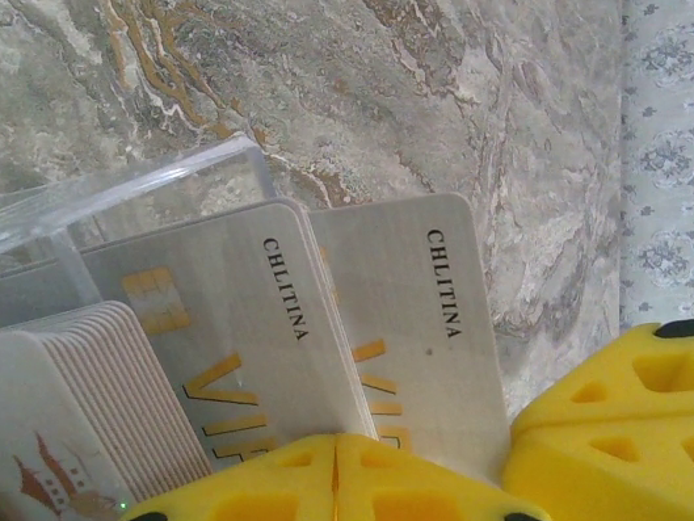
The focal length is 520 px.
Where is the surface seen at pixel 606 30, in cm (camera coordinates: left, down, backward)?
(-25.1, -22.2, -50.6)

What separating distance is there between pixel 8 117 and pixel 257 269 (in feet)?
0.26

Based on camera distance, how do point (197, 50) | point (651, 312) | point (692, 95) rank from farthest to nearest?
point (651, 312), point (692, 95), point (197, 50)

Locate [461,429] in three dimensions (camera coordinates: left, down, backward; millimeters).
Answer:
(-19, 29, -87)

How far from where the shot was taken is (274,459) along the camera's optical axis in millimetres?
77

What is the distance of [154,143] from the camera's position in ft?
0.46

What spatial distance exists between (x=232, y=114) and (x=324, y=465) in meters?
0.12

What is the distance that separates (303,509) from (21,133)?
105 millimetres

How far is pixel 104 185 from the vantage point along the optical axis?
129 mm

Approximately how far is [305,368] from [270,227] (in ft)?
0.08

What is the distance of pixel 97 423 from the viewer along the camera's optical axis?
6.6 centimetres

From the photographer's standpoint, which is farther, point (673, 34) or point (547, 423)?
point (673, 34)

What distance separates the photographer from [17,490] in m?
0.07

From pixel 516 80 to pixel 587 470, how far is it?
30.9 cm

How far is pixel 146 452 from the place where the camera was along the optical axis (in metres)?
0.07

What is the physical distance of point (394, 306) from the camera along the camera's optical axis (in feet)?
0.28

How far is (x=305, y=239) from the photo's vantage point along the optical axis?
0.08 meters

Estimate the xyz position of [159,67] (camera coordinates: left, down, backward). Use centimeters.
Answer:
(5.2, -5.3, -14.1)

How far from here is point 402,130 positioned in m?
0.24

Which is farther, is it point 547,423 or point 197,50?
point 197,50

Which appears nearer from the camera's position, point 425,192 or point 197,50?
point 197,50

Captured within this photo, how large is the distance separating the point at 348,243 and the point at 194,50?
0.10 meters

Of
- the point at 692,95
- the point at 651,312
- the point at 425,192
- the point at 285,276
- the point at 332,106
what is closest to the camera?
the point at 285,276
